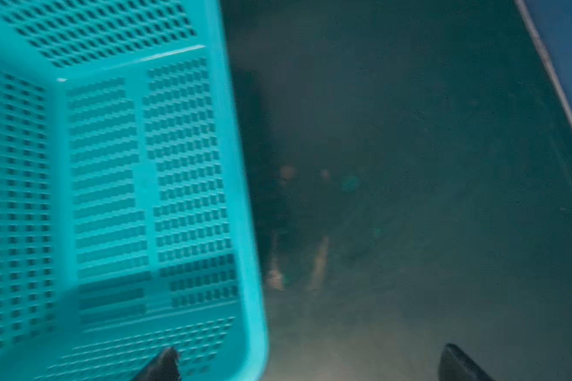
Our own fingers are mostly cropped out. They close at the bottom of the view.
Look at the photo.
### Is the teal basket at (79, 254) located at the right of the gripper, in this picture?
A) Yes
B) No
B

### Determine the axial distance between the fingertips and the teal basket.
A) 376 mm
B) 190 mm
B

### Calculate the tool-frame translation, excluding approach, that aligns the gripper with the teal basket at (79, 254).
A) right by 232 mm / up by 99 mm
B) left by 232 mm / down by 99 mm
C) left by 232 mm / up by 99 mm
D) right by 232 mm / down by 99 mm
B

